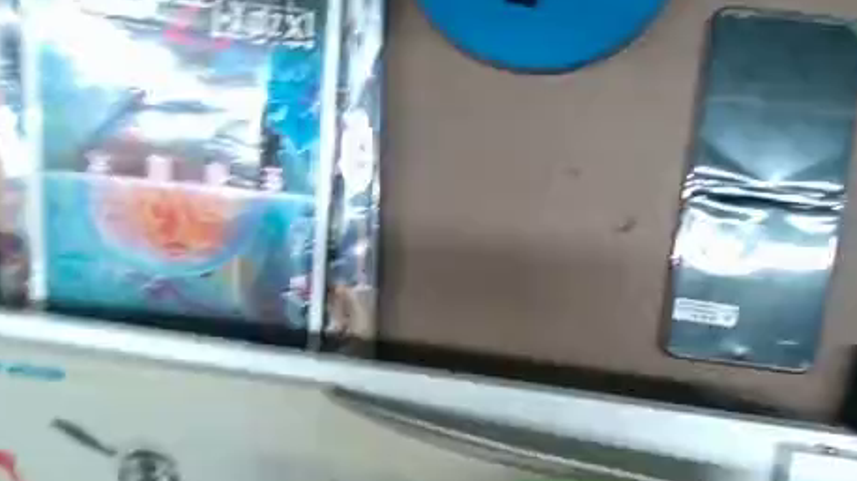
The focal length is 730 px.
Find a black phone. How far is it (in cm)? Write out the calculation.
Pixel: (783, 72)
Opposite edges: (737, 362), (793, 14)
Span in the image = √((793 − 737)² + (362 − 14)²) = 352 px
Real span ≈ 16.6 cm
Distance = focal length × real span ÷ span in the image = 730 × 16.6 ÷ 352 = 34.4 cm
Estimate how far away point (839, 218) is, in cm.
34.5
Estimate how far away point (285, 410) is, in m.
0.258
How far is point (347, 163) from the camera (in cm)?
36.4
